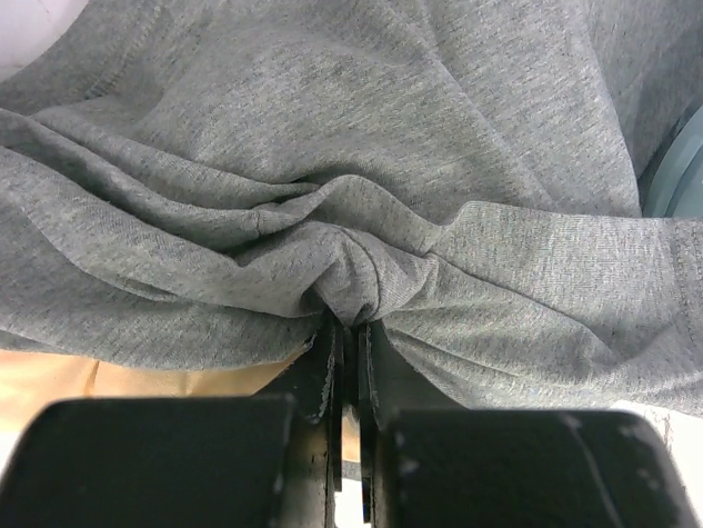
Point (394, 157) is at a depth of 0.146 m.
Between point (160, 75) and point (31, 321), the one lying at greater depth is point (160, 75).
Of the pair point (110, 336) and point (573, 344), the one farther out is point (573, 344).
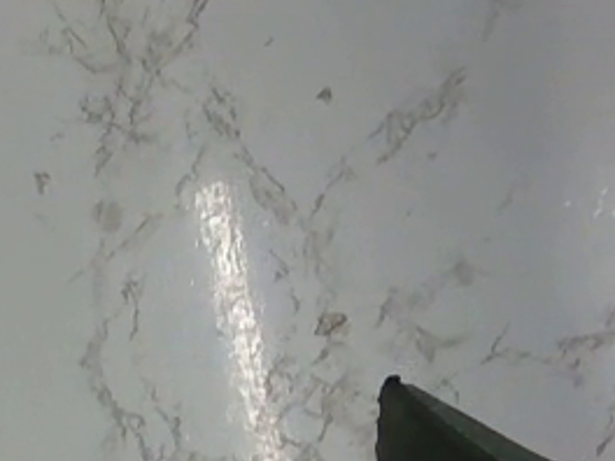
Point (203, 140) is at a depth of 0.340 m.
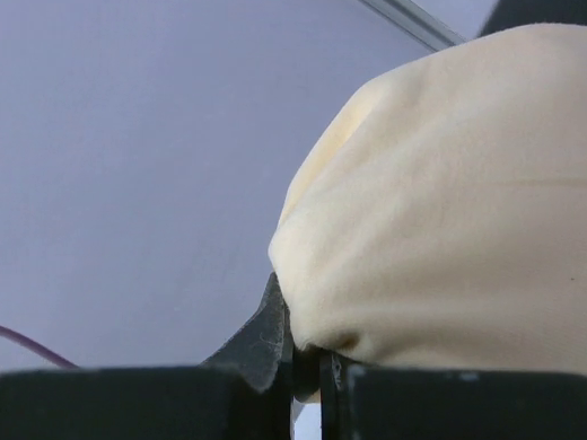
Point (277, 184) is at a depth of 0.642 m.
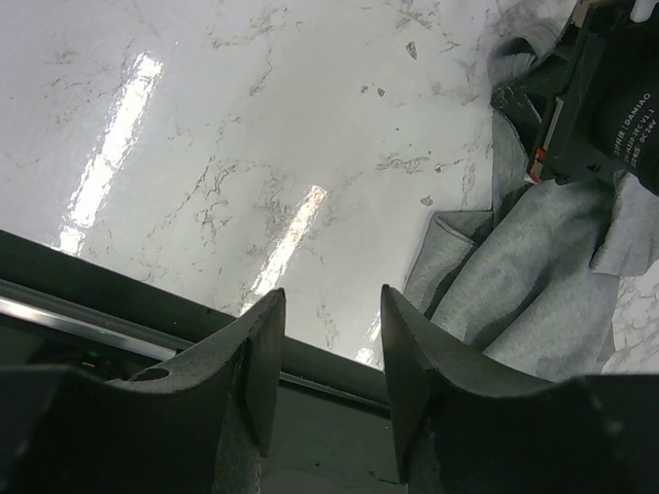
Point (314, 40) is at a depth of 0.243 m.
